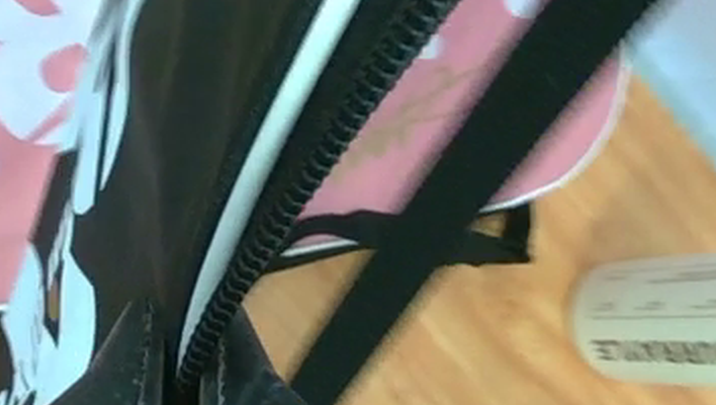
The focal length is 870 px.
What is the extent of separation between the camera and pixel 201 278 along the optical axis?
0.340 ft

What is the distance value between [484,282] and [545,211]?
6.3 cm

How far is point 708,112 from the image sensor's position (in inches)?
24.69

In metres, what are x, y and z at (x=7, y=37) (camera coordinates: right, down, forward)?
(-0.161, -0.076, 0.377)

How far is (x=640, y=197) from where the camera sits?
0.590 meters

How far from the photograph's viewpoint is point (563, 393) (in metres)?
0.537

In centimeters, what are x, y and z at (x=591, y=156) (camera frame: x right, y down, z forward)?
(13.9, -2.8, 57.4)

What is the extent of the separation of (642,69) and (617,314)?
0.596ft

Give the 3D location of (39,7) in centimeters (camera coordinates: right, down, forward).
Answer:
(-14.9, -9.2, 38.8)

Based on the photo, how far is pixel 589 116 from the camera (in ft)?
1.766

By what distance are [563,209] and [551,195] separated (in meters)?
0.012

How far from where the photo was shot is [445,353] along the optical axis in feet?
1.641

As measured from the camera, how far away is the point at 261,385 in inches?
3.96

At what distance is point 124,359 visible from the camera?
0.353 feet

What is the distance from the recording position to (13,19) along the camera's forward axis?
381 millimetres

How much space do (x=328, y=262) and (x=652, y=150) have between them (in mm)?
248
